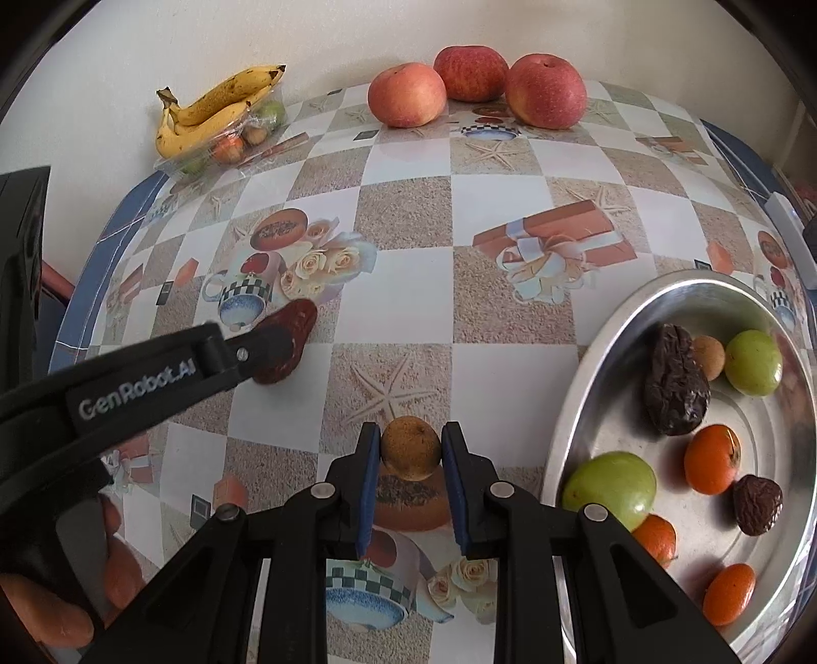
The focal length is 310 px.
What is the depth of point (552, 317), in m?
0.152
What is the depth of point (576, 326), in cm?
14.8
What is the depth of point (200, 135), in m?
0.243
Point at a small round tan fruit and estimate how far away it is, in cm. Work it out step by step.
Pixel: (409, 443)
Edge pixels: (384, 430), (436, 466)
Apparent size = √((436 - 384)² + (466 - 430)²) = 63 px
Physical size ≈ 2.5 cm
Distance = focal length · physical size / apparent size = 310 · 2.5 / 63 = 12.3 cm
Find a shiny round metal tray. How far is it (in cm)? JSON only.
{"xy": [602, 416], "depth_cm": 12.6}
